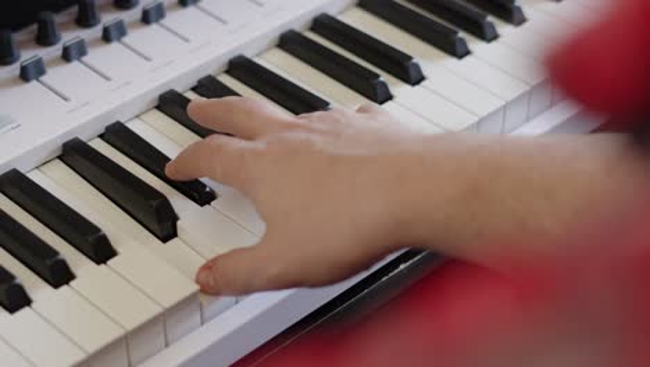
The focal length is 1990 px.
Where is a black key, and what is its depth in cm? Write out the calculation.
Location: (122, 188)
Edges: (65, 143), (177, 232)
Span in the image = √((177 - 65)² + (232 - 143)²) = 143 px
Real span ≈ 8.5 cm
Distance = focal length · real span / span in the image = 1990 · 8.5 / 143 = 118.3 cm
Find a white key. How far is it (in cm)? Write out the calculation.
Location: (129, 230)
Edges: (43, 166), (231, 305)
Span in the image = √((231 - 43)² + (305 - 166)²) = 234 px
Real span ≈ 13.7 cm
Distance = focal length · real span / span in the image = 1990 · 13.7 / 234 = 116.5 cm
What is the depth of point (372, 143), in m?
1.13
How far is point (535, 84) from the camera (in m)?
1.32
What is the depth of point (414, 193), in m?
1.08
